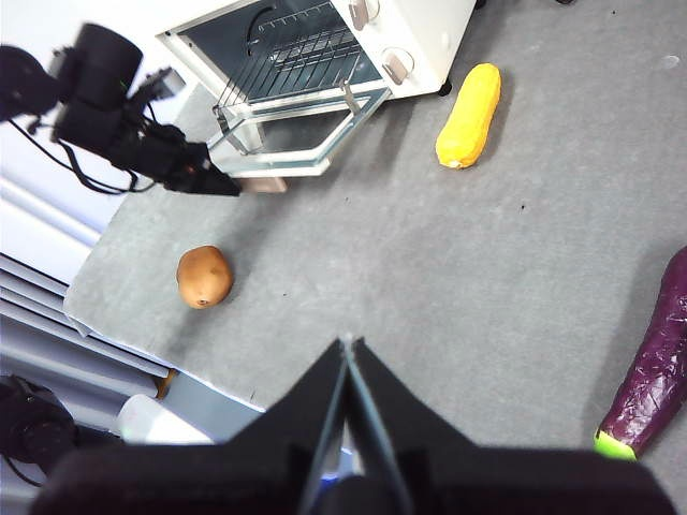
[request] I want the one farther from the camera, the potato seen at <204, 276> or pixel <515, 361>.
1: pixel <515, 361> 2: the potato seen at <204, 276>
[reply] 2
[request] I want the one farther from the camera, the grey table seen at <429, 248> or pixel <329, 496>.
1: pixel <329, 496> 2: the grey table seen at <429, 248>
[reply] 2
[request] I want the one farther from the camera, the yellow bumpy vegetable seen at <470, 115> or pixel <33, 170>.
1: pixel <33, 170> 2: the yellow bumpy vegetable seen at <470, 115>
[reply] 1
[request] I want the one farther from the camera, the cream-white oven seen at <420, 32> or pixel <306, 93>.
1: the cream-white oven seen at <420, 32> 2: pixel <306, 93>
[reply] 2
[request] I want the one farther from the camera, pixel <313, 130> or pixel <589, 409>.
1: pixel <313, 130> 2: pixel <589, 409>
[reply] 1
[request] How far are pixel <589, 409> and pixel <329, 496> from each other?
1: 31.6 cm 2: 14.7 cm 3: 6.8 cm 4: 67.8 cm
[reply] 1
